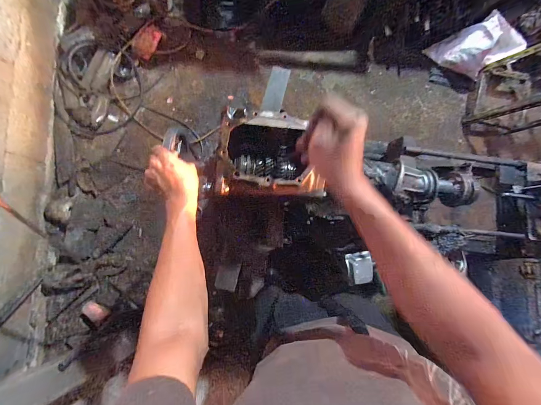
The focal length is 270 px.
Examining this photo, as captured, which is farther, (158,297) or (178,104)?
(178,104)

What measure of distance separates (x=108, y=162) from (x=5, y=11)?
0.617 m

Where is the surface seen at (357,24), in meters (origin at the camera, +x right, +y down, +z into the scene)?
(0.468, -0.953, 1.430)

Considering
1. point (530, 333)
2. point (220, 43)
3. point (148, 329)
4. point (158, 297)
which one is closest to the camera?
point (148, 329)

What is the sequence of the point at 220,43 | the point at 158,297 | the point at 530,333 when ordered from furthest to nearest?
1. the point at 220,43
2. the point at 530,333
3. the point at 158,297

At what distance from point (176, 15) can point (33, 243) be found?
1.260 metres

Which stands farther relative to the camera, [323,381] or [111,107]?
[111,107]

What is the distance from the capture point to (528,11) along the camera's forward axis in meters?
1.471

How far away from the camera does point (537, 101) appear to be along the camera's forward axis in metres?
1.229

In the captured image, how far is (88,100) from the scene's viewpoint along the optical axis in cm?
125.8

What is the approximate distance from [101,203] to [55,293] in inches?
16.92

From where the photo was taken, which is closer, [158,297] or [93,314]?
[158,297]

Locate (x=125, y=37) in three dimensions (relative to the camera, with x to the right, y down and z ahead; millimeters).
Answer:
(-709, -811, 1306)

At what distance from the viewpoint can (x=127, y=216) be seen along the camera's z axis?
1.279 metres

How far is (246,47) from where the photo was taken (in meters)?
1.452

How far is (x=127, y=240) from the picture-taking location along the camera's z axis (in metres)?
1.276

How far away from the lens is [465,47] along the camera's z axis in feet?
4.697

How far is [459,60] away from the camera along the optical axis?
148.3 centimetres

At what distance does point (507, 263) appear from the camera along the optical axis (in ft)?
3.800

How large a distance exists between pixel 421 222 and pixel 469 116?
1227mm

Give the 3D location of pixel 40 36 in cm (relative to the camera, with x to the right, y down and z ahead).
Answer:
(-96.5, -69.6, 111.9)

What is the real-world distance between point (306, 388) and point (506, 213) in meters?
0.837

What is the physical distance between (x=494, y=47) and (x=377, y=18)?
623 millimetres
